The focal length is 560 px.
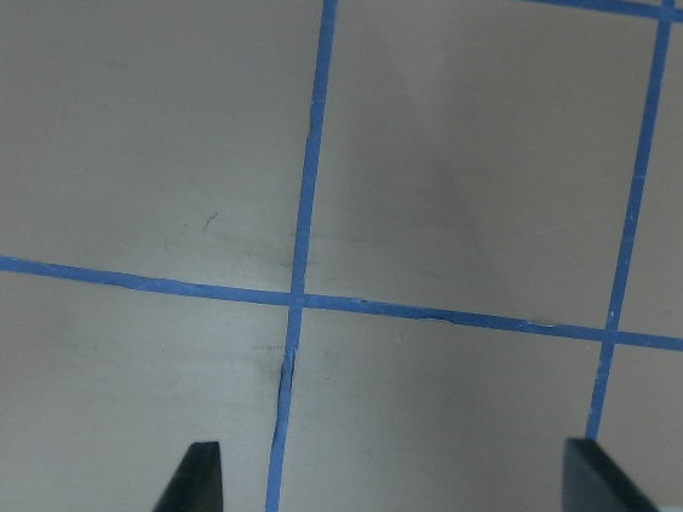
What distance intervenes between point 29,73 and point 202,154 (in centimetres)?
13.5

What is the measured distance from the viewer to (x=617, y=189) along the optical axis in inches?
16.26

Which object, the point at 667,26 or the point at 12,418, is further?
the point at 12,418

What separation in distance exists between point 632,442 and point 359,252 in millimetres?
262

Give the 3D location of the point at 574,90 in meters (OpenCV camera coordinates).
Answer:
(0.169, -0.121, 0.404)

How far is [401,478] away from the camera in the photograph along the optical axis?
1.443 feet

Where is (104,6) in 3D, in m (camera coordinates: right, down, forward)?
(-0.168, -0.177, 0.396)

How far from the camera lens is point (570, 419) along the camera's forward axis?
0.43m

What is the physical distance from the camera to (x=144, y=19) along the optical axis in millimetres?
397

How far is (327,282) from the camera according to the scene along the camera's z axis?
42.0 centimetres

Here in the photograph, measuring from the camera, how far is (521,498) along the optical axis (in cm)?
44.2

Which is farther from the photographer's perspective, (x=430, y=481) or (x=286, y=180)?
(x=430, y=481)

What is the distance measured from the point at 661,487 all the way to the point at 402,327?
24.5 cm

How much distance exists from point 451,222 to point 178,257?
0.20m

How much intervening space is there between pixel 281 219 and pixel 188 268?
79 mm

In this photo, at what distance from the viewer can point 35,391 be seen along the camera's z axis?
1.410ft

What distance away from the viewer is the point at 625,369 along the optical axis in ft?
1.41

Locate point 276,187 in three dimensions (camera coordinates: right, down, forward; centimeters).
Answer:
(-4.8, -5.1, 41.1)

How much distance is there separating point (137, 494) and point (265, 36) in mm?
361

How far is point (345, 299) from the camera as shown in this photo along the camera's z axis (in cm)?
42.2
